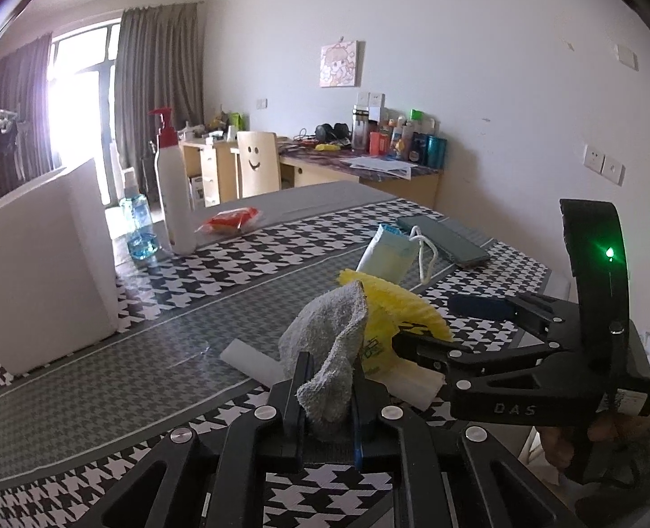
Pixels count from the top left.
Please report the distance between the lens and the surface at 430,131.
Roughly 43.6 inches.
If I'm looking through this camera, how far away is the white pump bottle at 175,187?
Roughly 11.7 inches.
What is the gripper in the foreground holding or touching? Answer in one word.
Cloth
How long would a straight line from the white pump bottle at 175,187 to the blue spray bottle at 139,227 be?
Roughly 3.4 inches.
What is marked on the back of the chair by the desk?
It has a simple smiling face on it.
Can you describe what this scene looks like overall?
A gripper reaches over a table with a patterned cover, where bottles, a red packet, cloths and other small items are lying. Behind it is a wooden desk crowded with bottles and other things, next to a chair and a bright window with curtains. Another black device with a green light is at the right, with a hand below it.
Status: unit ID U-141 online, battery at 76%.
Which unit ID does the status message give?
U-141
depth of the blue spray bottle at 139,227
Roughly 12.5 inches.
